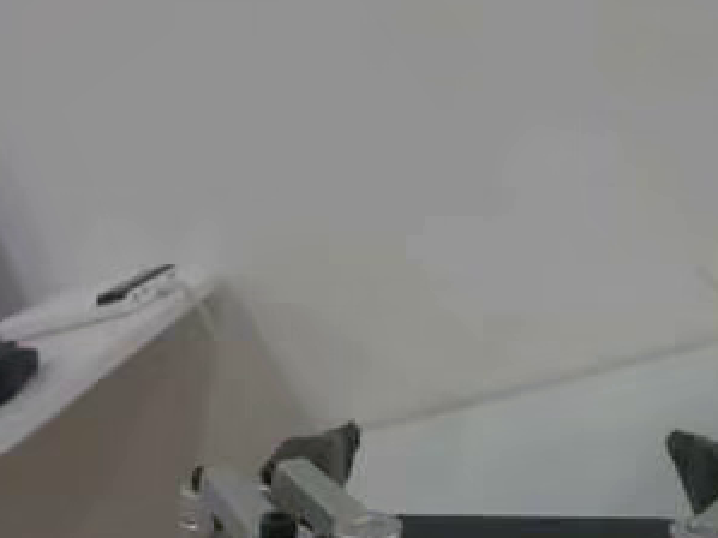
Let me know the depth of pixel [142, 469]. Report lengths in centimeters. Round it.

94 cm.

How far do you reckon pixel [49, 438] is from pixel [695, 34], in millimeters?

807 mm.

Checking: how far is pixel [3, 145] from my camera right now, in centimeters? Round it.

86 cm.

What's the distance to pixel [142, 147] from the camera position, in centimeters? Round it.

83 cm.

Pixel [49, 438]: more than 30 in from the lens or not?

Yes.

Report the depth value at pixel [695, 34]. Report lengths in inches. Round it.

26 in.

